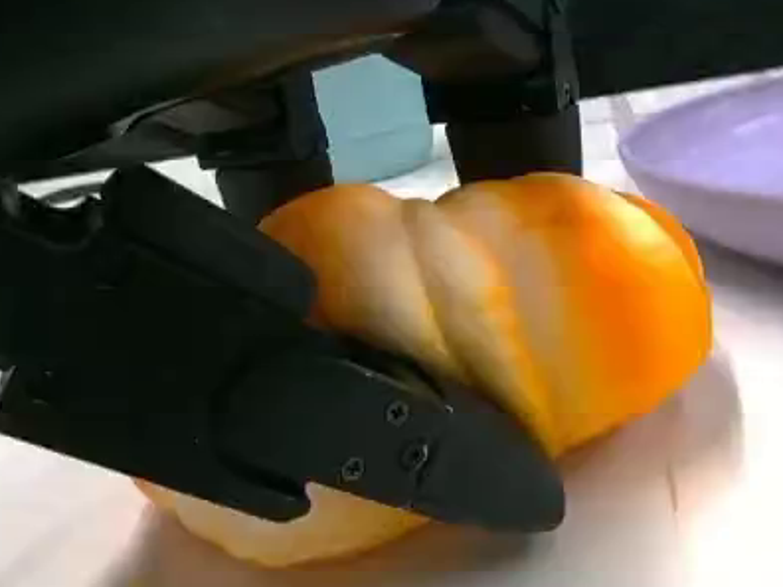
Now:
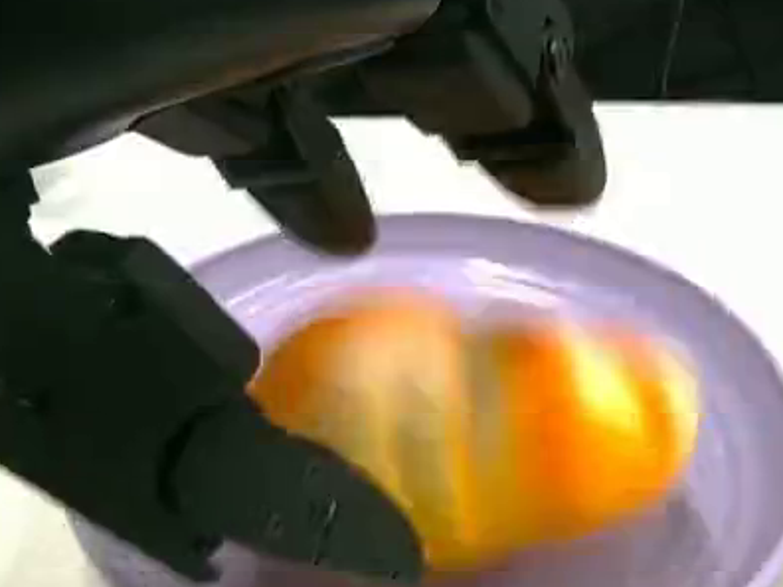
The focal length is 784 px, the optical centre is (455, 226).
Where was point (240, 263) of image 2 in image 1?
[713, 104]
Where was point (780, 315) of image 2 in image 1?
out of view
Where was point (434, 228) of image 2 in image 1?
out of view
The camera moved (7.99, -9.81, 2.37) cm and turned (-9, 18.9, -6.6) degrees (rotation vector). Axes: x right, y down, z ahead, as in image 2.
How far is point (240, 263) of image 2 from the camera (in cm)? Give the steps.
Same point in image 1: (713, 104)
Lens distortion: small
Corrected for the turn = (713, 104) rotated by (9, -18.9, 6.6) degrees = (469, -1)
Disparity in y = -1 − 263 = -264 px
Pixels from centre = -1 − 226 = -227 px
Depth = (focal length × move down − pixels from centre × move ahead) ÷ disparity = (784 × (-9.81) − (-227) × 2.37) ÷ (-264) = (-7691.04 − (-537.99)) ÷ (-264) = -7153.05 ÷ (-264) = 27.1 cm
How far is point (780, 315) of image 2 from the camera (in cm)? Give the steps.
Same point in image 1: out of view, so can't triangulate
Depth ≈ 30.3 cm
